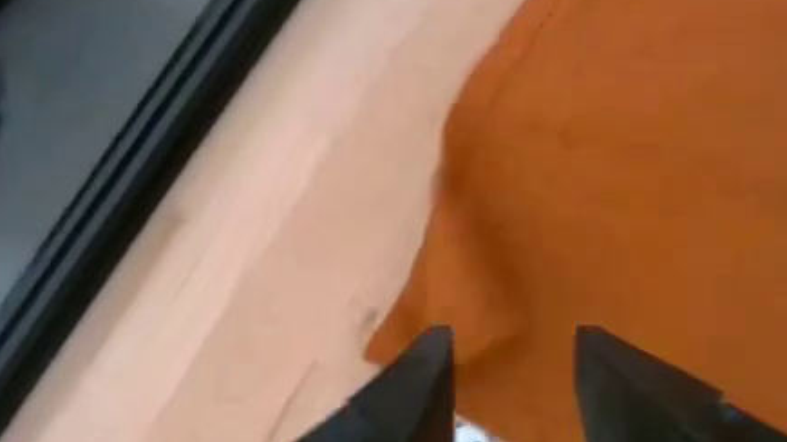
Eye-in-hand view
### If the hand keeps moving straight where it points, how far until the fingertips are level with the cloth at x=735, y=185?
9.9 cm

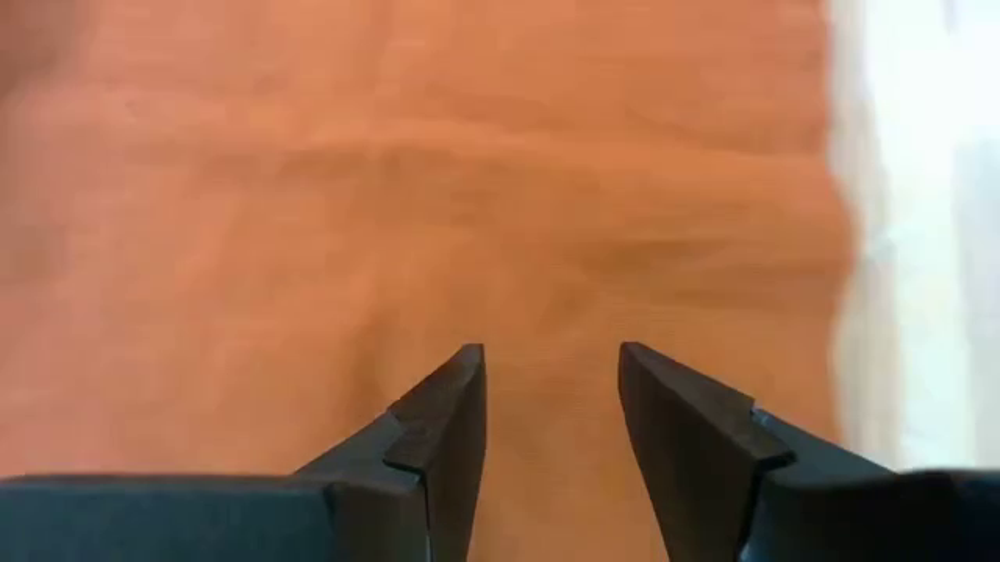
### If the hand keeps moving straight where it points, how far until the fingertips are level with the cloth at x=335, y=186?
3.7 cm

